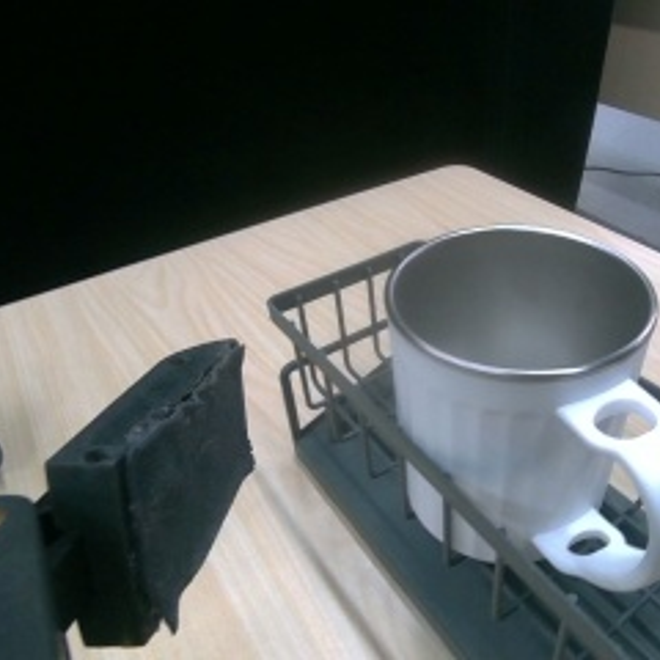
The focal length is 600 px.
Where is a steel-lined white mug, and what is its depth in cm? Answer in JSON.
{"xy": [521, 306], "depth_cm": 23.9}
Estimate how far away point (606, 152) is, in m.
2.494
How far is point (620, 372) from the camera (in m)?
0.167
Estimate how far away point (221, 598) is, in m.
0.269
